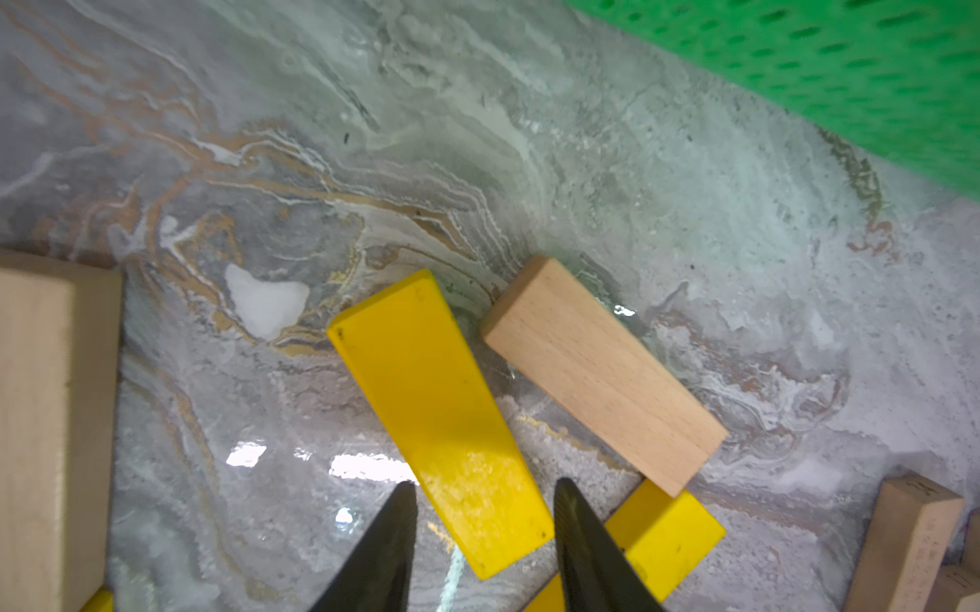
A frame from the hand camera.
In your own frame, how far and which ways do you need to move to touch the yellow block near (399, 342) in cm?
2.3 centimetres to the left / 3.8 centimetres up / 1.3 centimetres forward.
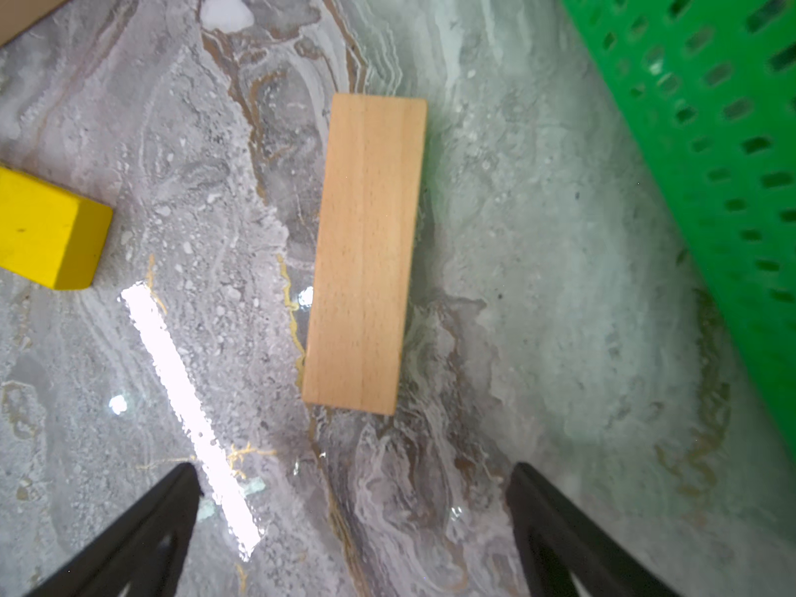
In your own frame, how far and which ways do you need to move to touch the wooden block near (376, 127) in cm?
0.7 centimetres to the right / 8.4 centimetres up / 4.8 centimetres forward.
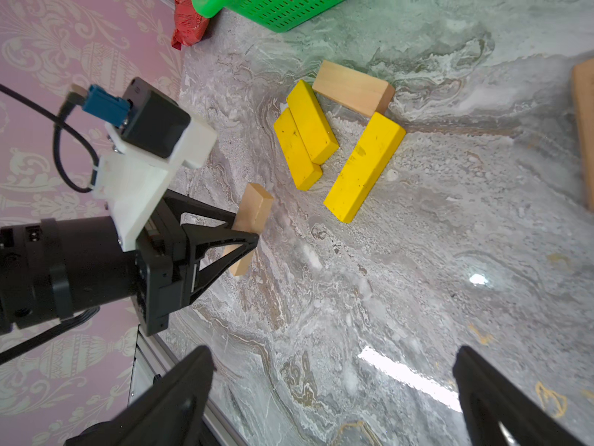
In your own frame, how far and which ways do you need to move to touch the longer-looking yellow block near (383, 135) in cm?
4.2 centimetres to the right / 5.3 centimetres up / 15.2 centimetres forward.
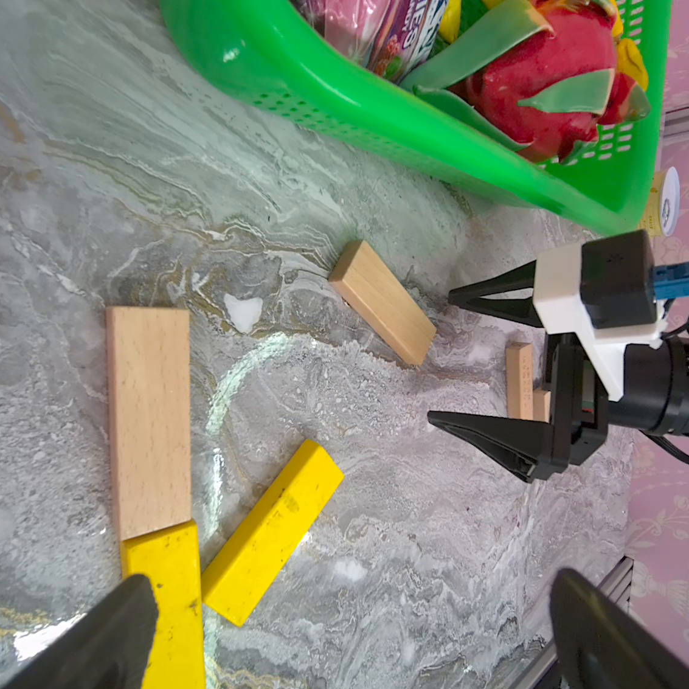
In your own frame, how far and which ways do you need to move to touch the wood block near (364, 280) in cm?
0.7 centimetres to the right / 1.7 centimetres up / 17.3 centimetres forward.
